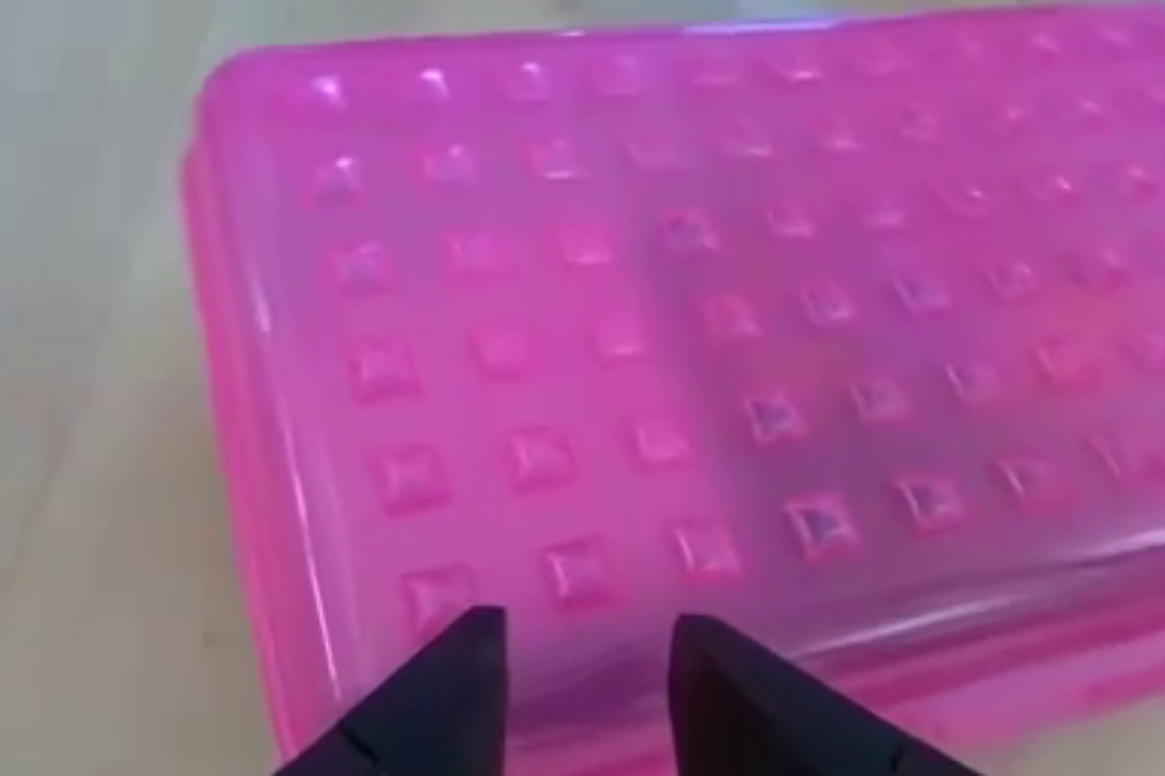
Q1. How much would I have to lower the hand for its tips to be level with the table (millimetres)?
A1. The tips are 60 mm up.

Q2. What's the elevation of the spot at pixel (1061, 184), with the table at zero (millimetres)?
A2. Its height is 59 mm.

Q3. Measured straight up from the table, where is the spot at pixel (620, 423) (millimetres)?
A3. Its height is 56 mm.

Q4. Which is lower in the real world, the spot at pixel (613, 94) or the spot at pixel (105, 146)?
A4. It's the spot at pixel (105, 146).

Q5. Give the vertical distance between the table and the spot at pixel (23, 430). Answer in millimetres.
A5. Its height is 0 mm.

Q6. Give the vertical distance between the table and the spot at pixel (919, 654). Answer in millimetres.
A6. Its height is 53 mm.

